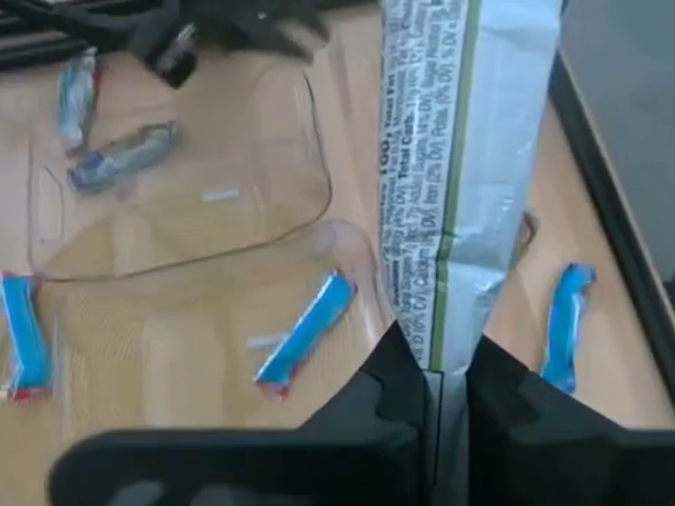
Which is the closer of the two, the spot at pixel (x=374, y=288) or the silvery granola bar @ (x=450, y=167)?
the silvery granola bar @ (x=450, y=167)
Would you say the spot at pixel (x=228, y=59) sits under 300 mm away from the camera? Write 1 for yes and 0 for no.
0
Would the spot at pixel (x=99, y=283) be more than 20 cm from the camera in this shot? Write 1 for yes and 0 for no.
1
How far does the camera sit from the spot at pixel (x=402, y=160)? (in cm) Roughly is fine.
8 cm
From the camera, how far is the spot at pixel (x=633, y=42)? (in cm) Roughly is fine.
154 cm
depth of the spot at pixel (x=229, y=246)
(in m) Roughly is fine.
0.49 m
